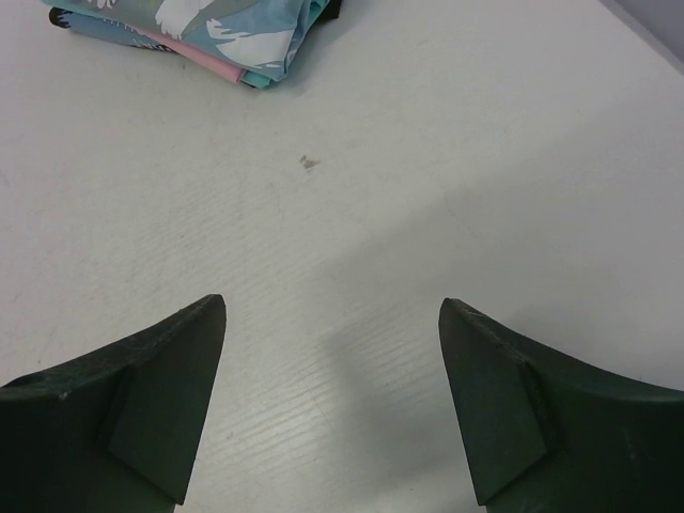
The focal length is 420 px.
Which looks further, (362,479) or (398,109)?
(398,109)

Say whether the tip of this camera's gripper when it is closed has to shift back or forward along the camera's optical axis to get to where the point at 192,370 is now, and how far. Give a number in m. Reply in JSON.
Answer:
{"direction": "back", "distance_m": 0.032}

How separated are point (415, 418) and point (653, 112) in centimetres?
18.2

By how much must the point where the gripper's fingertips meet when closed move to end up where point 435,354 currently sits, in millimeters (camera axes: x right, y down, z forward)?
(46, 26, 41)

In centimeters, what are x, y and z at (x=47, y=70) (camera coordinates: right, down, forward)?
(-24.7, -15.6, 35.2)

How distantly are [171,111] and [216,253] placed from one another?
4.73 inches

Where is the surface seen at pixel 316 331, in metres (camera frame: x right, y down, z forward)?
(-0.011, 0.038, 0.210)

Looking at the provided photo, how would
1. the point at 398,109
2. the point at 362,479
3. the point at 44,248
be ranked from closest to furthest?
the point at 362,479, the point at 398,109, the point at 44,248

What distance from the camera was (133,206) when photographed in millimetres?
273

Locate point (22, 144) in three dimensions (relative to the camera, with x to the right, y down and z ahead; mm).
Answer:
(-250, -87, 328)

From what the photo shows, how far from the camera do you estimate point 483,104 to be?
22.4cm

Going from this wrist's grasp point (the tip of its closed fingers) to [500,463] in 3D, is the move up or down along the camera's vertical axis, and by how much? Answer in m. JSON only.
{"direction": "down", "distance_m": 0.029}

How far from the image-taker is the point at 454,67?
0.237 metres

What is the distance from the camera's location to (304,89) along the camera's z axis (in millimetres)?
263

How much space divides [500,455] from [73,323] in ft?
0.844

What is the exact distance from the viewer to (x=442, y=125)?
227 mm

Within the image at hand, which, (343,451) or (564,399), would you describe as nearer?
(564,399)

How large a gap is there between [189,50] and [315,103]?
0.093 meters

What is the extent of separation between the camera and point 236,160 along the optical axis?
0.852 ft

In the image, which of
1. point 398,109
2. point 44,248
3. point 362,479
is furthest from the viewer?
point 44,248

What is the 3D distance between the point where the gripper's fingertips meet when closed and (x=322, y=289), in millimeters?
67

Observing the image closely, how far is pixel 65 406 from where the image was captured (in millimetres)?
62

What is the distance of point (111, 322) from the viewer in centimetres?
24.8

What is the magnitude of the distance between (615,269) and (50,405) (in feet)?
0.662

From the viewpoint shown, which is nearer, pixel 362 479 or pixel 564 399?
pixel 564 399

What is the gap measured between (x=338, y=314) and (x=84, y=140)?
24.1 centimetres

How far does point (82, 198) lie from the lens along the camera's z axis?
0.289 meters
